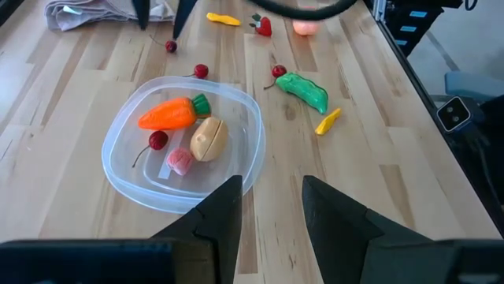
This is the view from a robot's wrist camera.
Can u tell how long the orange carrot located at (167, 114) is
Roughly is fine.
approximately 9 centimeters

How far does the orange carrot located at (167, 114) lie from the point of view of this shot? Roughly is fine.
approximately 30 centimeters

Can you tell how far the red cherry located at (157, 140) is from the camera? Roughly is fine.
approximately 30 centimeters

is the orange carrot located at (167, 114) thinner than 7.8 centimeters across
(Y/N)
Y

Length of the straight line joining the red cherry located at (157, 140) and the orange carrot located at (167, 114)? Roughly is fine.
approximately 3 centimeters

